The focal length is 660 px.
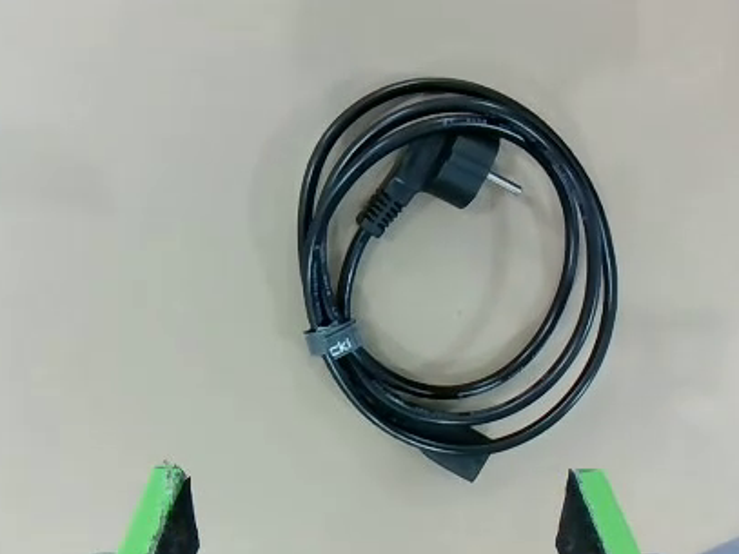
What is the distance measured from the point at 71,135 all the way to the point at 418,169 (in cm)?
15.8

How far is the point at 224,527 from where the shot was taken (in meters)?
0.305

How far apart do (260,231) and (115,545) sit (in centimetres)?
17.8

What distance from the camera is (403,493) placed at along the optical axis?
0.314 metres

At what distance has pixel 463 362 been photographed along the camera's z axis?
0.309 metres

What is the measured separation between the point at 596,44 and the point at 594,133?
1.79 inches

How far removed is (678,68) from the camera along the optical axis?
305 mm

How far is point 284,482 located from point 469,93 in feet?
0.664

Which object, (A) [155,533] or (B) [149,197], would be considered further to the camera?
(B) [149,197]

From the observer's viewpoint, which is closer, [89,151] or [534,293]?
[89,151]

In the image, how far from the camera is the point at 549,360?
0.314 m

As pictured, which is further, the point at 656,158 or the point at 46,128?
the point at 656,158

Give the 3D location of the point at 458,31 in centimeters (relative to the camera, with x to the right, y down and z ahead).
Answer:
(4.2, -11.5, 29.1)

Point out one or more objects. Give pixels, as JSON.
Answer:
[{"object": "power cord coil", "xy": [458, 262]}]

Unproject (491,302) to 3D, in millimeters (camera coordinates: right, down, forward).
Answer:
(58, 12, 307)

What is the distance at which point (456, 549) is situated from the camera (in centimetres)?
32.1

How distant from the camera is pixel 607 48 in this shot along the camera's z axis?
0.299m

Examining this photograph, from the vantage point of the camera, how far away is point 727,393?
0.330 m
